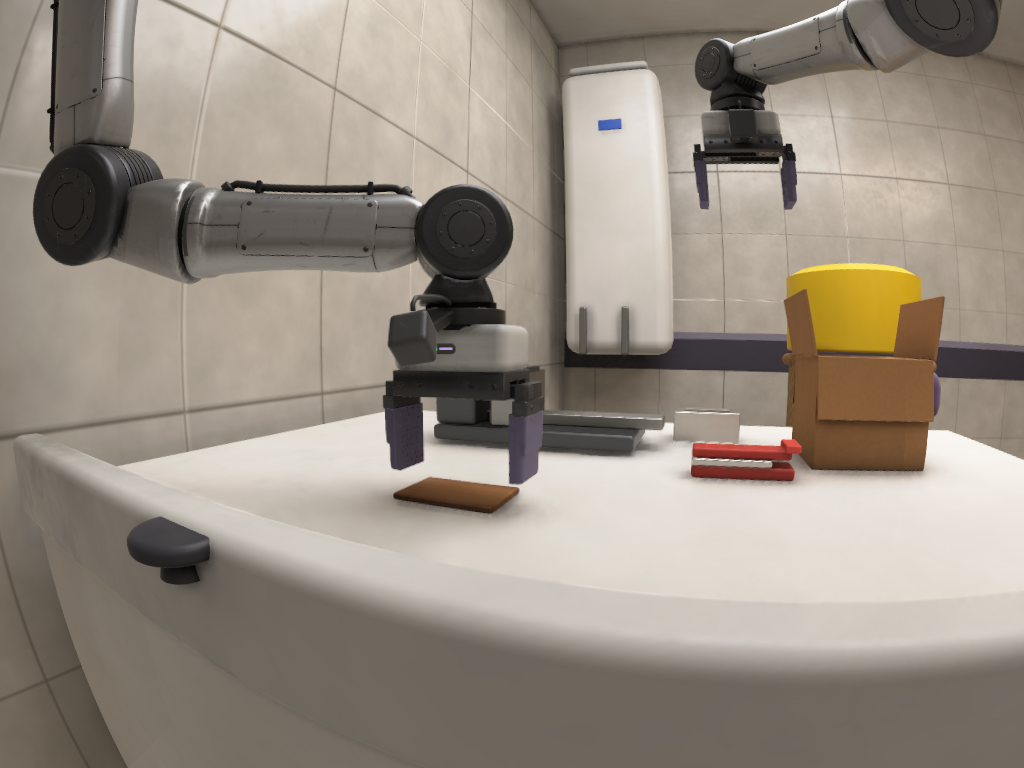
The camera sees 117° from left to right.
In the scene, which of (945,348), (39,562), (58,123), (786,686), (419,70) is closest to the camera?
(786,686)

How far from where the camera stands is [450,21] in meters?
1.219

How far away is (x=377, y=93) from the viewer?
37.69 inches

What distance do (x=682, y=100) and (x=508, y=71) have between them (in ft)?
3.105

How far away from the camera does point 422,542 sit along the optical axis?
12.23 inches

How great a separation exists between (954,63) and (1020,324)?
1.369m

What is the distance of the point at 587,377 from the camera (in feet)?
7.688

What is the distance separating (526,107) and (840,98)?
1.529m

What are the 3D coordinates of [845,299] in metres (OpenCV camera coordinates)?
(0.873, -0.221, 1.103)

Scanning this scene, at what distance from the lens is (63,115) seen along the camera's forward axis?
252mm

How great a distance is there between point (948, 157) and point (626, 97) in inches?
64.28

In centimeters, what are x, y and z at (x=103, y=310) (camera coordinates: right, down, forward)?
(-50.3, -9.0, 47.1)

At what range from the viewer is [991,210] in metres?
1.521

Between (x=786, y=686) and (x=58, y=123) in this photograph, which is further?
(x=58, y=123)

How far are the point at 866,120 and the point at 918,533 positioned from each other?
243.4 centimetres

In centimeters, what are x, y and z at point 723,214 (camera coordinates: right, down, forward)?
(95.8, -76.8, 205.1)

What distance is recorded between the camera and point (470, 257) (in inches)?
13.71

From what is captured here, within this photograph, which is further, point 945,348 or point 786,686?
point 945,348

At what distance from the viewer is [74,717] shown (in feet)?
1.190

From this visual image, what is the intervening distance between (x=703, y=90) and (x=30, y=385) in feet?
8.566

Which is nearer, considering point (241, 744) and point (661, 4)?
point (241, 744)

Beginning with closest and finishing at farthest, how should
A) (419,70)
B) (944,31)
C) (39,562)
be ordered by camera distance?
(944,31) < (39,562) < (419,70)

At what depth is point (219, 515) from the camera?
19.5cm
